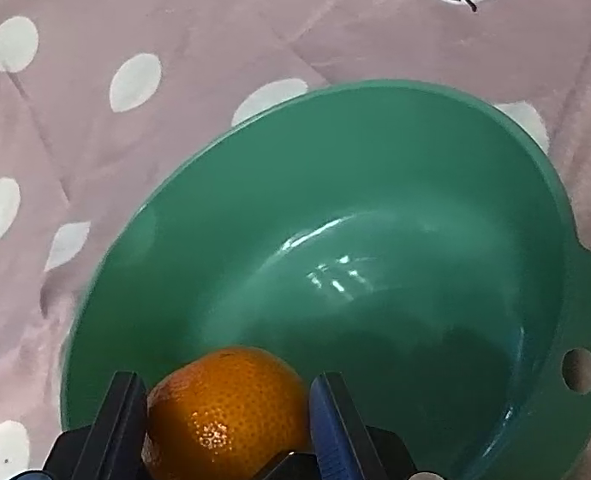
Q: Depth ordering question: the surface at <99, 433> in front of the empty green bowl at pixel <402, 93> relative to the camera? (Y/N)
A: Y
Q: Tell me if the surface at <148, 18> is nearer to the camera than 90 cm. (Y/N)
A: Y
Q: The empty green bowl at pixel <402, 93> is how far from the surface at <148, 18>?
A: Around 385 mm
